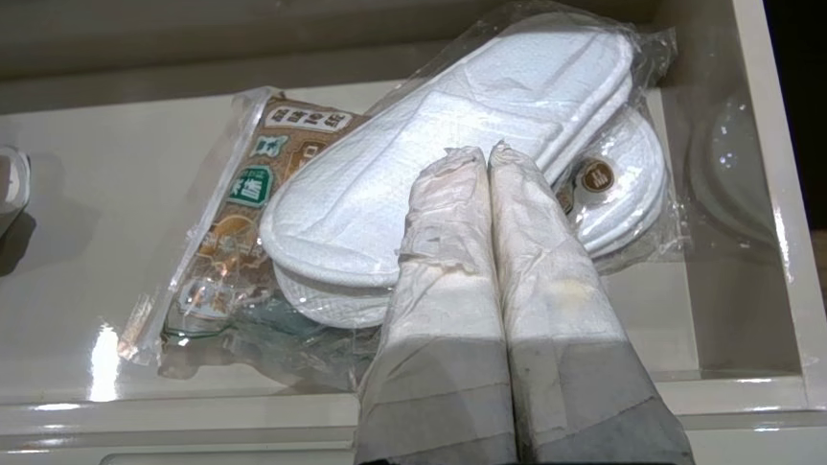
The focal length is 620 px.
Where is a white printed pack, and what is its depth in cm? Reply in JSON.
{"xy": [538, 88], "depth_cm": 35.9}
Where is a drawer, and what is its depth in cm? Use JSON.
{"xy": [81, 35], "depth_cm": 46.4}
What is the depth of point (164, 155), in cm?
49.4
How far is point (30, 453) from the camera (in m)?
0.250
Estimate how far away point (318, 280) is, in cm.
31.4
